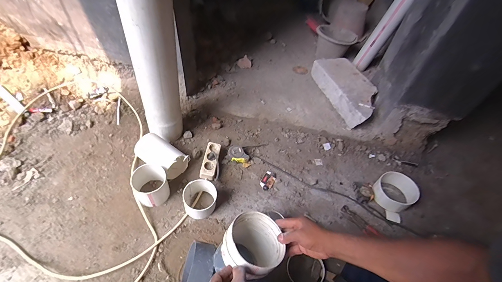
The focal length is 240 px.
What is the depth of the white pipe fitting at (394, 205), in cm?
94.8
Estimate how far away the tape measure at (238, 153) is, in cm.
103.9
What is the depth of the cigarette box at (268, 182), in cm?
98.8
